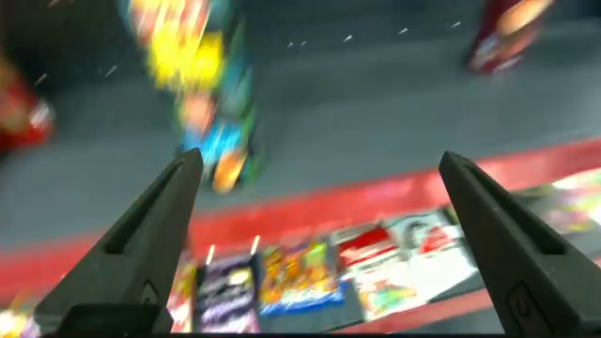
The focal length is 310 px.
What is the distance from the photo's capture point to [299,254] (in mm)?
641

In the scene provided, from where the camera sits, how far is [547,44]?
0.475 metres

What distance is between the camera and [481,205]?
0.321 feet

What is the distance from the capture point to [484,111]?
0.350 m

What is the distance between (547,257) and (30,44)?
1.842 ft

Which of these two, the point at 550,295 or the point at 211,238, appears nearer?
the point at 550,295

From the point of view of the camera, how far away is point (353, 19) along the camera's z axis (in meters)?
0.468

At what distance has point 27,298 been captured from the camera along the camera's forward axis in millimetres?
254

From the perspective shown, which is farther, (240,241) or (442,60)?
(442,60)

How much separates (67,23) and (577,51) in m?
0.715

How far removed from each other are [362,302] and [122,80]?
55.8 centimetres

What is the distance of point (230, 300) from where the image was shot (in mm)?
595

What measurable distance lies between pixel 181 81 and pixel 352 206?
17.5 centimetres

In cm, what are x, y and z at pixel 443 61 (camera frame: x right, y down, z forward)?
(20.9, -16.7, 44.4)

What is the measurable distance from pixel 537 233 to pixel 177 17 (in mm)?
196

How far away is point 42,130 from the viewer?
35.0cm

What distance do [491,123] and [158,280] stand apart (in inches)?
14.31

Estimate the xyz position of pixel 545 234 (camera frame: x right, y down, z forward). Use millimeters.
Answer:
(67, 16, 83)

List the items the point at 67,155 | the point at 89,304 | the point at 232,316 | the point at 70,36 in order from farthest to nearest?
the point at 232,316 > the point at 70,36 > the point at 67,155 > the point at 89,304

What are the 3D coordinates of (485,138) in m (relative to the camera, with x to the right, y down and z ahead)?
(0.193, -0.039, 0.318)

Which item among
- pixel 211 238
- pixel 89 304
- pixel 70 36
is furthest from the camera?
pixel 70 36

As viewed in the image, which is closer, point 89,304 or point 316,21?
point 89,304

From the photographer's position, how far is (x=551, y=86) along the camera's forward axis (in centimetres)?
38.0
